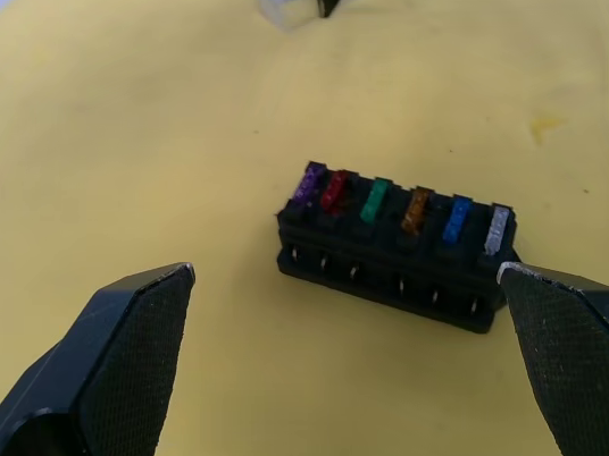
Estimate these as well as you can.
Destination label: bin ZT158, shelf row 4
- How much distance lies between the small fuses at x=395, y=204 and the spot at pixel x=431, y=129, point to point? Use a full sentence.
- Measured point to point, the small fuses at x=395, y=204 and the spot at pixel x=431, y=129 are 8.3 centimeters apart.
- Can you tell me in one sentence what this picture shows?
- A small black block with a row of differently coloured strips along its top sits on a yellowish surface, with two dark gripper fingers at the lower left and right edges.
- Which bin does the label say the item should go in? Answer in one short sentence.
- It should go in bin ZT158.
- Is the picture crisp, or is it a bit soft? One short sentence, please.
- The picture is a bit soft, with fine details looking slightly blurred.
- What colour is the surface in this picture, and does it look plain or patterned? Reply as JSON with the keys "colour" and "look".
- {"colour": "pale yellow", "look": "mostly plain, with a few small specks and marks"}
